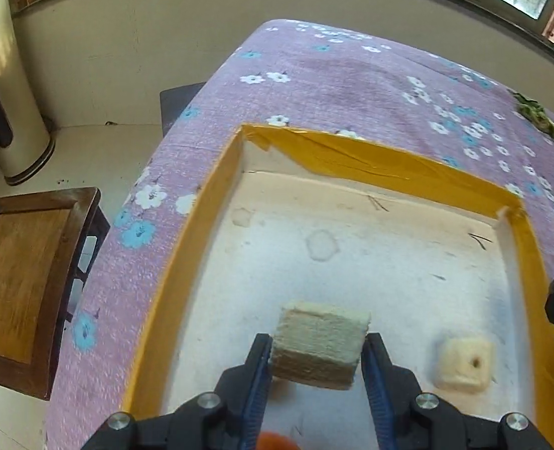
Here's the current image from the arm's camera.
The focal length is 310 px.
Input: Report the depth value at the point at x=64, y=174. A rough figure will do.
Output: About 1.28 metres from the camera.
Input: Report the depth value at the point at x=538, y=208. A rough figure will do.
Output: About 0.25 metres from the camera.
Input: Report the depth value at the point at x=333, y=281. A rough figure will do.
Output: About 0.18 metres from the camera.
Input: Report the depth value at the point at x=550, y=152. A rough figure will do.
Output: About 0.33 metres from the camera.
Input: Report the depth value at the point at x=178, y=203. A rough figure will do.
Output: About 0.21 metres from the camera.
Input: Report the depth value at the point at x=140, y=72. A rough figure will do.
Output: About 1.20 metres from the camera.
